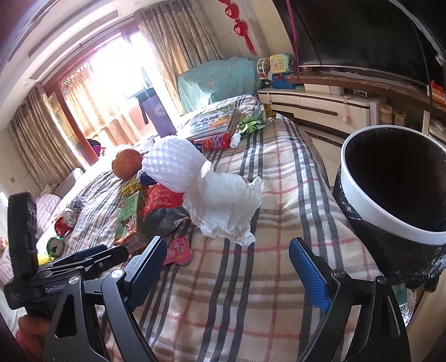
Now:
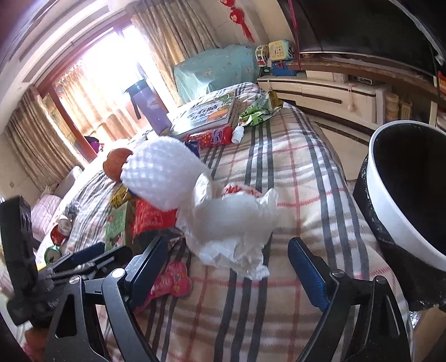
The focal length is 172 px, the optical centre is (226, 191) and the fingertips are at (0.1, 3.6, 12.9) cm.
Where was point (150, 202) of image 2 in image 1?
[164, 184]
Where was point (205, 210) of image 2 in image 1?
[206, 191]
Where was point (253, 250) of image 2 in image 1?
[243, 221]
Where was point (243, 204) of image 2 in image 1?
[236, 184]
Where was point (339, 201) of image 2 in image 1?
[313, 188]
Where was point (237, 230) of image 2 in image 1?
[230, 206]
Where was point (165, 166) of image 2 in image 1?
[178, 157]
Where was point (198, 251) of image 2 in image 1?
[199, 224]
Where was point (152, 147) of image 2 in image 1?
[168, 142]
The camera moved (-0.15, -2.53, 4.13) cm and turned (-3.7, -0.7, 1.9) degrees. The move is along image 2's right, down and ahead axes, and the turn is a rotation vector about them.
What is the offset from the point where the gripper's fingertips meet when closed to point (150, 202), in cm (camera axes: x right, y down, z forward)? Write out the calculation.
In image 1: (164, 184)
Lens distortion: small
Corrected for the turn = (164, 184) rotated by (3.7, 0.7, -1.9) degrees = (166, 175)
Parallax in y = 175 - 202 = -27 px
Pixels from centre = 175 - 191 = -16 px
Depth = (focal length × move down - pixels from centre × move ahead) / parallax = (172 × (-2.53) - (-16) × 4.13) / (-27) = (-435.16 - (-66.08)) / (-27) = -369.08 / (-27) = 13.7 cm
Right of the camera ≈ -6.5 cm
Down from the camera ≈ 1.0 cm
Offset = (right, down, depth) - fingertips = (-6.5, 1.0, 13.7) - (0.1, 3.6, 12.9) = (-6.6, -2.6, 0.8) cm
If I closed now, would that point be between the fingertips? no
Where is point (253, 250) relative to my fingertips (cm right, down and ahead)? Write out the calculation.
In image 1: (243, 221)
Lens distortion: small
Corrected for the turn = (243, 221) rotated by (3.7, 0.7, -1.9) degrees = (246, 209)
Parallax in y = 209 - 250 = -41 px
Pixels from centre = 209 - 191 = 18 px
Depth = (focal length × move down - pixels from centre × move ahead) / parallax = (172 × (-2.53) - 18 × 4.13) / (-41) = (-435.16 - 74.34) / (-41) = -509.5 / (-41) = 12.4 cm
Right of the camera ≈ 2.0 cm
Down from the camera ≈ 4.5 cm
Offset = (right, down, depth) - fingertips = (2.0, 4.5, 12.4) - (0.1, 3.6, 12.9) = (1.9, 0.9, -0.5) cm
If I closed now, would that point be between the fingertips? yes
